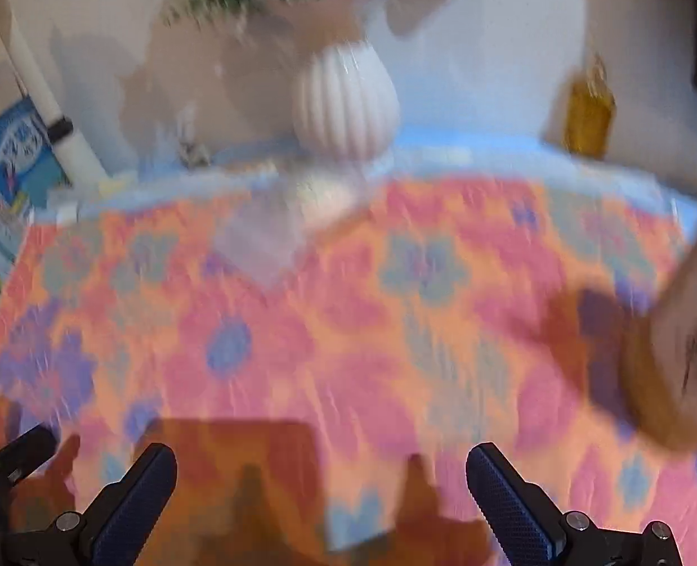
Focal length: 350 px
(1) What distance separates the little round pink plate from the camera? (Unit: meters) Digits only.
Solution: Not visible
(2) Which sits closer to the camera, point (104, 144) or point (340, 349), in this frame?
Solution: point (340, 349)
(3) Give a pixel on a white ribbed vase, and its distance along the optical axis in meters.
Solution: (343, 106), 0.243 meters
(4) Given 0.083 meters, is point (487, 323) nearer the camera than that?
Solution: No
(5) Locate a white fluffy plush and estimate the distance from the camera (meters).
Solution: Can't see any white fluffy plush
